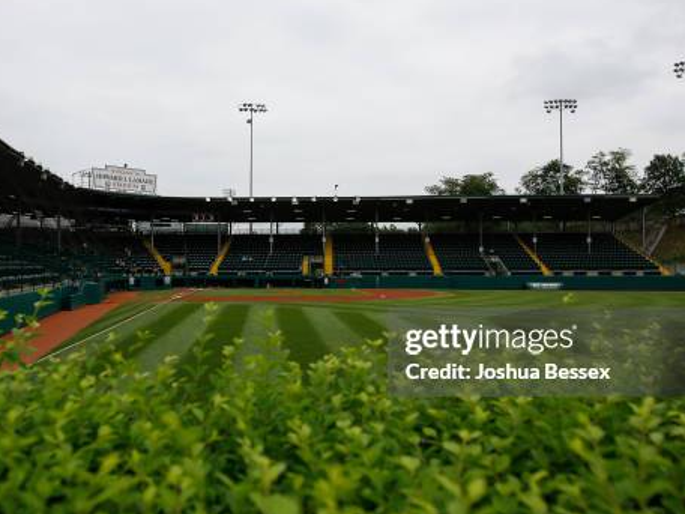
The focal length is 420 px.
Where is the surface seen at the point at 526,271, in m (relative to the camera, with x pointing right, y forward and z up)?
(20.00, 48.71, -1.55)

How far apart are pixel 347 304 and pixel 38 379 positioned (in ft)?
73.6

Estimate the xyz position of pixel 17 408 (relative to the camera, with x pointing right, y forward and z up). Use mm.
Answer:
(-1755, 2146, -815)

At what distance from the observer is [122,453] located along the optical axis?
90.7 inches

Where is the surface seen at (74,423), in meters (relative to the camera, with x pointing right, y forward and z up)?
(-1.59, 2.39, -0.99)

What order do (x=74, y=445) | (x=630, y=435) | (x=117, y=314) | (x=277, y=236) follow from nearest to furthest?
(x=74, y=445), (x=630, y=435), (x=117, y=314), (x=277, y=236)

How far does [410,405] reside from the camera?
9.56 feet

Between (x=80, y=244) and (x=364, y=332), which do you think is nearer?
(x=364, y=332)

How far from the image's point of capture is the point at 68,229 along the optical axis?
46.3 m

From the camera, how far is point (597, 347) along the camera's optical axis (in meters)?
3.74

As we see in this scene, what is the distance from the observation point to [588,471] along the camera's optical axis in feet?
7.99

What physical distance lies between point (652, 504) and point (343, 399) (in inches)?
71.2

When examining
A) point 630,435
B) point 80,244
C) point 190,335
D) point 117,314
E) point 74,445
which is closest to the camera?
point 74,445

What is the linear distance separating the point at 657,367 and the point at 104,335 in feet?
48.1

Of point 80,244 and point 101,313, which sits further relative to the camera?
point 80,244

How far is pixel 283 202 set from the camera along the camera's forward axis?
4710 cm

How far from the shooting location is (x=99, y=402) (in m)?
2.52

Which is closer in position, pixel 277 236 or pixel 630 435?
pixel 630 435

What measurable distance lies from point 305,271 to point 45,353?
1471 inches

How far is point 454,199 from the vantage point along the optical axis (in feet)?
154

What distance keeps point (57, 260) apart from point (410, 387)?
32.1 m

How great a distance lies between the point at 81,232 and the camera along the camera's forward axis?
49.0m

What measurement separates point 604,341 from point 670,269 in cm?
5698
